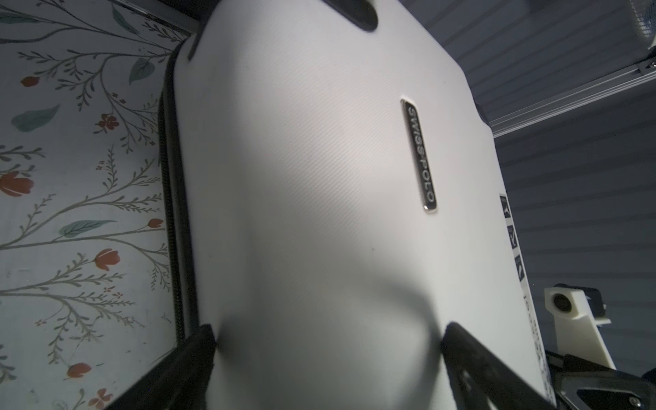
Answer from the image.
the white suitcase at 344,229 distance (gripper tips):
0.044 m.
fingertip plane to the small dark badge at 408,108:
0.077 m.
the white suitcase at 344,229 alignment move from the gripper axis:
Right: 0.007 m; up: 0.042 m.
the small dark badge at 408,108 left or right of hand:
Right.
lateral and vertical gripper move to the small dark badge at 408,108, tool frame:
Right: 0.047 m; up: 0.075 m.
